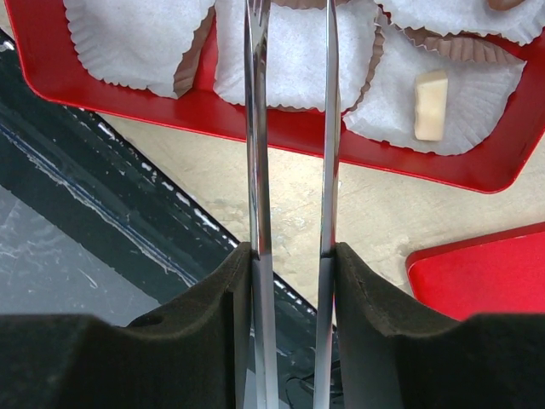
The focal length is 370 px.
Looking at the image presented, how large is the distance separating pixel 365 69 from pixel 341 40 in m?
0.022

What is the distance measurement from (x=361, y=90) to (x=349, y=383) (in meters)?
0.160

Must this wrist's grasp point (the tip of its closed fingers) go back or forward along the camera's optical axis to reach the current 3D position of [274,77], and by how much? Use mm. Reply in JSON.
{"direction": "forward", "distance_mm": 73}

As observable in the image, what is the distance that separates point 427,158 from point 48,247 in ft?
1.048

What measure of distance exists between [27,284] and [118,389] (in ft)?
1.315

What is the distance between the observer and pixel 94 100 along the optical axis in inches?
7.76

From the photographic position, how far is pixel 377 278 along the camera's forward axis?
0.331ft

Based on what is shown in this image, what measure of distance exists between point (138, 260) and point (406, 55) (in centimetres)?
26.4

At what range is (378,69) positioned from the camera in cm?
20.8

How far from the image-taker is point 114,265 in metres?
0.337

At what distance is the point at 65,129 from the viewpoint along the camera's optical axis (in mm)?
271

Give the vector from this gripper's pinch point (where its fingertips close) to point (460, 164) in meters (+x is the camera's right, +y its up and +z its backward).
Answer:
(0.099, 0.041, -0.055)

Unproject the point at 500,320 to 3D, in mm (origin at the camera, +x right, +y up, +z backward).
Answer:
(21, -11, -33)

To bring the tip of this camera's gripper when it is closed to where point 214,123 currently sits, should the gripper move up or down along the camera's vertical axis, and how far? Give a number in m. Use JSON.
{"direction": "up", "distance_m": 0.061}

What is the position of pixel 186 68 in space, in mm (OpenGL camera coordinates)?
(-48, 77, -216)

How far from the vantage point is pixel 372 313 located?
0.075m

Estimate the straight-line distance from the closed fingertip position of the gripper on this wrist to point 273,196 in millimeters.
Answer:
131

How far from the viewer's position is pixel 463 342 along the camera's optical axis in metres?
0.035

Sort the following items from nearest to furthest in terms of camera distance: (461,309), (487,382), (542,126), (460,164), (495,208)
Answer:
(487,382) → (542,126) → (460,164) → (495,208) → (461,309)

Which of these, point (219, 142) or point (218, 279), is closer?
point (218, 279)

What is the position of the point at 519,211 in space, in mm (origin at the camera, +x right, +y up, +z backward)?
(175, -5, -248)

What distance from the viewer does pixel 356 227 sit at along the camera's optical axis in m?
0.280

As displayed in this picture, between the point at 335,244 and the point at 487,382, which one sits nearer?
the point at 487,382

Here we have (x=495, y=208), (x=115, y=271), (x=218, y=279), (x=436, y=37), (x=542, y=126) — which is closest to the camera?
(x=218, y=279)

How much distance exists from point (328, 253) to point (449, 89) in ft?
0.438

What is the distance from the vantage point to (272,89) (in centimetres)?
22.4

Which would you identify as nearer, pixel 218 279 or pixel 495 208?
pixel 218 279
